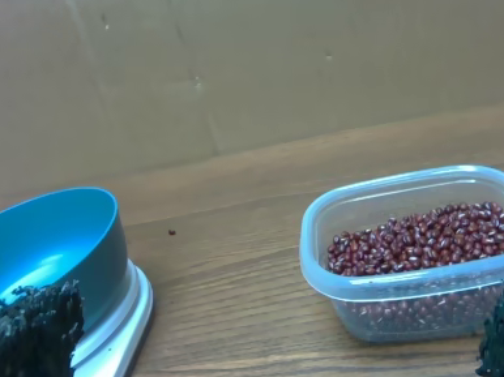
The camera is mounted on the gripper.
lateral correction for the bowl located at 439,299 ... right
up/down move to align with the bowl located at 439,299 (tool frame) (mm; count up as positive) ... -111
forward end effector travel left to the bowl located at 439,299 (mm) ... 120
